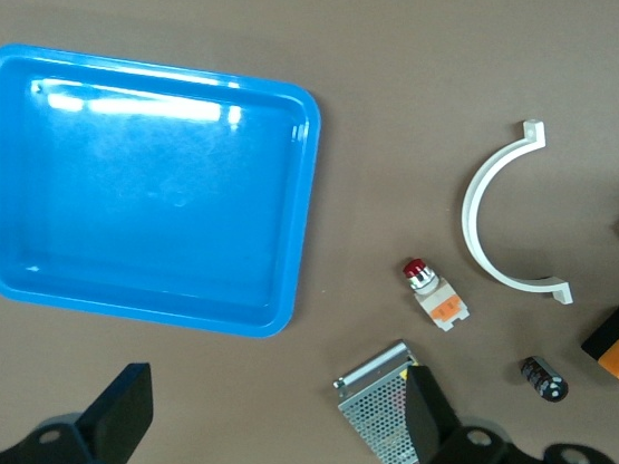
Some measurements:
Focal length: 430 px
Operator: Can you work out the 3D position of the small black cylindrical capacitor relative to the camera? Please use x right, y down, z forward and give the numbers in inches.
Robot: 10.0, 6.4, 18.2
